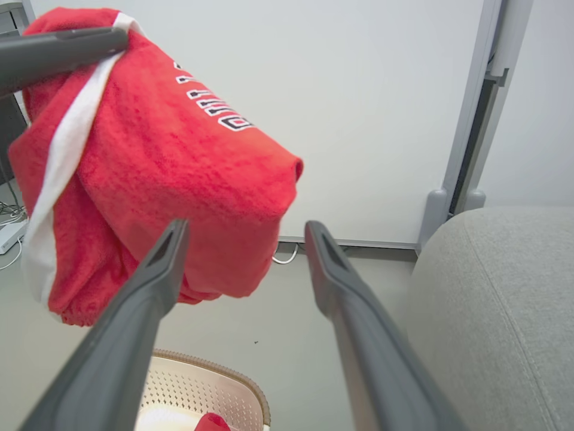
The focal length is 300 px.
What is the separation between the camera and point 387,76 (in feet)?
2.01

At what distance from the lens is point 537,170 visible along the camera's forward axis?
2.236 feet

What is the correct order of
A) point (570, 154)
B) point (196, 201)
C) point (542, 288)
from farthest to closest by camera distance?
point (570, 154) > point (542, 288) > point (196, 201)

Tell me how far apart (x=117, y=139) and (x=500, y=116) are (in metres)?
0.74

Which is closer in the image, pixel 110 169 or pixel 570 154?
pixel 110 169

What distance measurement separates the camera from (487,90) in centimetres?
61.2

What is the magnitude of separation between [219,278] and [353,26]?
611 millimetres

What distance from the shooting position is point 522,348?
0.28 meters

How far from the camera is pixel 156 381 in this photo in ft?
1.60

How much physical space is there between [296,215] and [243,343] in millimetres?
356

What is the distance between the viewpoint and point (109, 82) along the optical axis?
118 mm

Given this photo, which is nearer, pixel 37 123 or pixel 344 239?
pixel 37 123

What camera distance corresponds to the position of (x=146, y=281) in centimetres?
7.4

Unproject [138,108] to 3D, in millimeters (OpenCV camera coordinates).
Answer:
(-61, -44, 113)

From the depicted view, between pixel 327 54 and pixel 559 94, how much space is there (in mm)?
449

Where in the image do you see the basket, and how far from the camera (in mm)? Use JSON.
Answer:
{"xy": [210, 389], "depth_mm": 466}

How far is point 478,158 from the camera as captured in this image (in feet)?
2.25

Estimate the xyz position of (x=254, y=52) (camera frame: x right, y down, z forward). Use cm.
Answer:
(-6.9, -34.6, 61.3)
